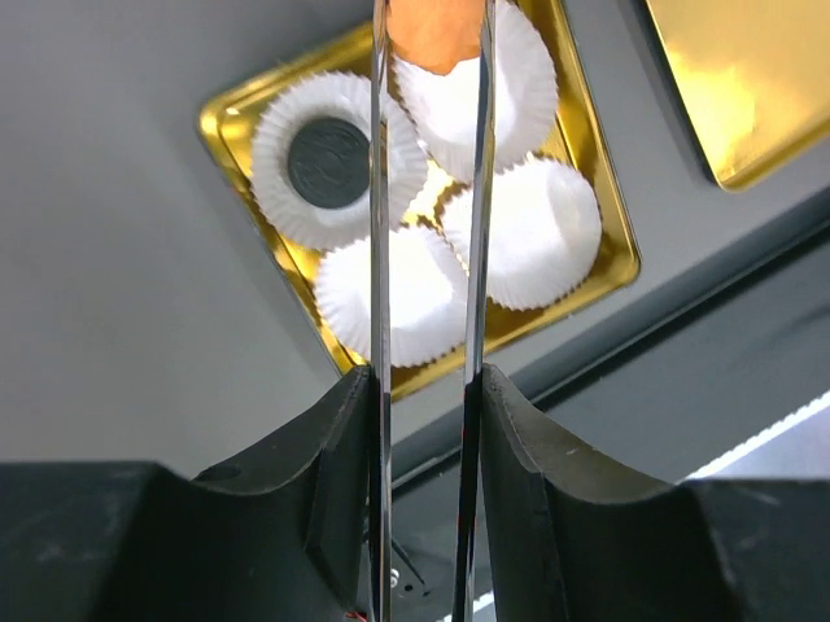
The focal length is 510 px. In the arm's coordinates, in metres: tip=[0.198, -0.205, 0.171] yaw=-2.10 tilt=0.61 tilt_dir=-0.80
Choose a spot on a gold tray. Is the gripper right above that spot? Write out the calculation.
Gold tray: pixel (228, 119)
Spot straight below the gripper: (384, 279)
Error right in the image ≈ -0.075 m
Error up in the image ≈ 0.083 m
Image right, in the arm's axes = (cos(yaw), sin(yaw)) = (cos(-2.10), sin(-2.10)) = (-0.505, -0.863)
Image up, in the arm's axes = (-sin(yaw), cos(yaw)) = (0.863, -0.505)
Move = error right * image right + error up * image up = -0.075 * (-0.505, -0.863) + 0.083 * (0.863, -0.505) = (0.110, 0.023) m
Goal = tip + move = (0.198, -0.205) + (0.110, 0.023) = (0.308, -0.182) m
Length of the move = sqrt(0.110^2 + 0.023^2) = 0.112 m
Lined up (within 0.02 m)? 0.112 >= 0.02, so no
